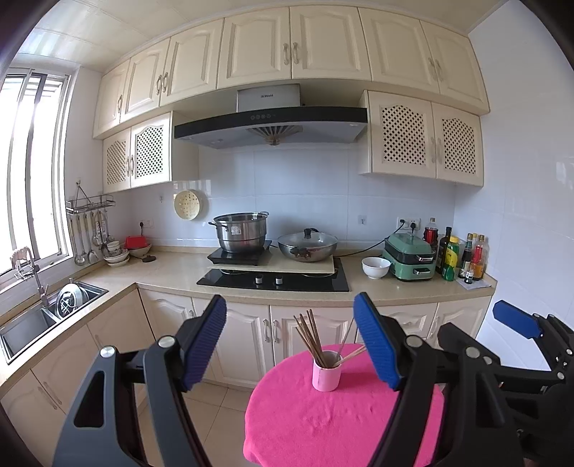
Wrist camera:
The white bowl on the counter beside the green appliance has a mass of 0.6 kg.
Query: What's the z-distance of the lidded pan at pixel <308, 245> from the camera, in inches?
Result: Approximately 43.7 inches.
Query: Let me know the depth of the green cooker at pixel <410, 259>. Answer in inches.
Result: Approximately 38.1 inches.
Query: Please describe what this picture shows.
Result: The picture shows a kitchen with cream cabinets, a cooktop beneath a range hood, assorted cookware on the counter, a table with a bright pink cover, and black robotic grippers in the foreground.
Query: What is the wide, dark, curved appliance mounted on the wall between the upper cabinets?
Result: A range hood.
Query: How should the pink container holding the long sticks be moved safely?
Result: Keep it upright and grip its body.
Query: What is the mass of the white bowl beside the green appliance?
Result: 0.6 kg.
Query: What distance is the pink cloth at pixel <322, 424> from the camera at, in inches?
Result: Approximately 16.5 inches.
